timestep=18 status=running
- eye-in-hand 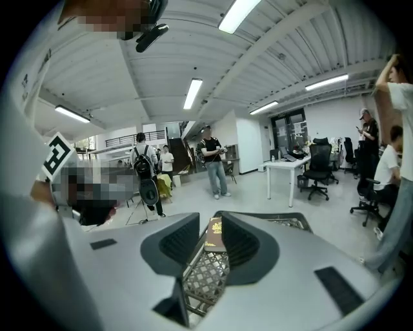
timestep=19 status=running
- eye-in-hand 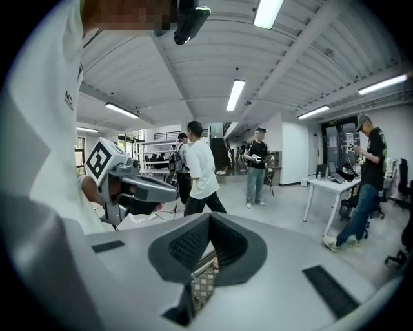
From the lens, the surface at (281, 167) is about 3.06 m away.
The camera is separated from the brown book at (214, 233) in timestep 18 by 0.44 m.
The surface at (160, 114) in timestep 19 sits 3.12 m from the camera.
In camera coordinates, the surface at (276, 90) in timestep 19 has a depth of 1.86 m.
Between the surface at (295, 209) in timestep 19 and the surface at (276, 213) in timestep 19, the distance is 0.50 m.
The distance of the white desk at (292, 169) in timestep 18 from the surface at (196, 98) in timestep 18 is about 3.05 m.
